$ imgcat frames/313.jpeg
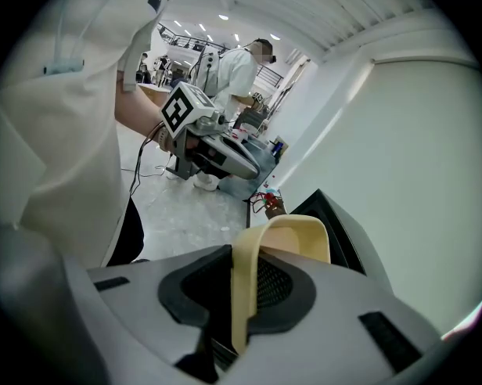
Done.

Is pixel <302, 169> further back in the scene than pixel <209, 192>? nope
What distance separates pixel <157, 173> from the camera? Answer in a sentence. The camera is separated from pixel <157, 173> by 1.33m.
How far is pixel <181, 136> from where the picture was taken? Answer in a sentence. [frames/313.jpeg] The z-distance from the camera to pixel <181, 136> is 0.17m.
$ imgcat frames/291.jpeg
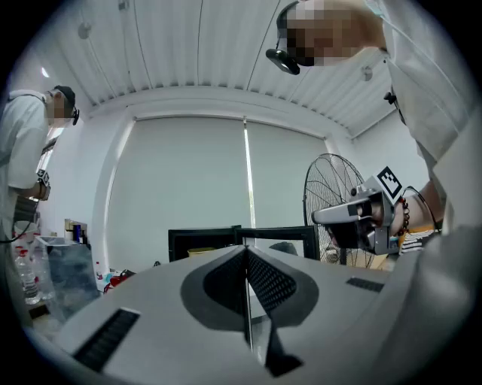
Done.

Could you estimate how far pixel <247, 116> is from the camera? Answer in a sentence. Seen from the camera, pixel <247, 116> lies at a depth of 1.55m.
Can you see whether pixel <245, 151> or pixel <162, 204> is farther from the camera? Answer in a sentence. Given pixel <245, 151> and pixel <162, 204>, the farther one from the lens is pixel <245, 151>.
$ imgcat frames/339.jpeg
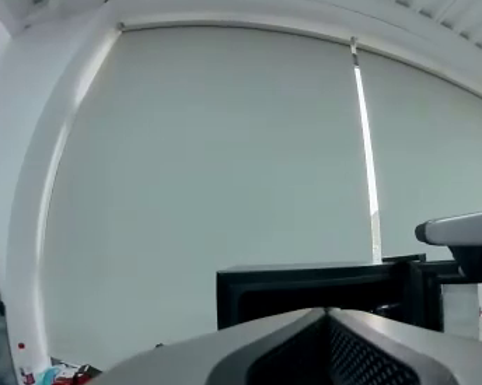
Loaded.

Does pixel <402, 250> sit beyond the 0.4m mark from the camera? yep
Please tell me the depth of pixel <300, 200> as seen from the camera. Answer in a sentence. From where the picture was taken, pixel <300, 200> is about 0.97m away.
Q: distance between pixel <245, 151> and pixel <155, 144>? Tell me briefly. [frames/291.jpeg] Straight-line distance, pixel <245, 151> to pixel <155, 144>: 1.18m.
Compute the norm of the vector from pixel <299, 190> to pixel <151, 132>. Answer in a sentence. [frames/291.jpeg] The distance from pixel <299, 190> to pixel <151, 132> is 2.21m.
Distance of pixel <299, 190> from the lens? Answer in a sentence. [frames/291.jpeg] From where the picture was taken, pixel <299, 190> is about 1.49m away.
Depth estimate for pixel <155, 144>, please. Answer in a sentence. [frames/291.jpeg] Looking through the camera, pixel <155, 144> is about 1.20m away.
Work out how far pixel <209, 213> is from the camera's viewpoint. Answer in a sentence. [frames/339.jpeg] Pixel <209, 213> appears at a camera distance of 0.99m.
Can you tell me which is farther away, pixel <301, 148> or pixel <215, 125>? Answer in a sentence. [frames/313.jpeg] In terms of distance to the camera, between pixel <301, 148> and pixel <215, 125> the larger belongs to pixel <301, 148>.
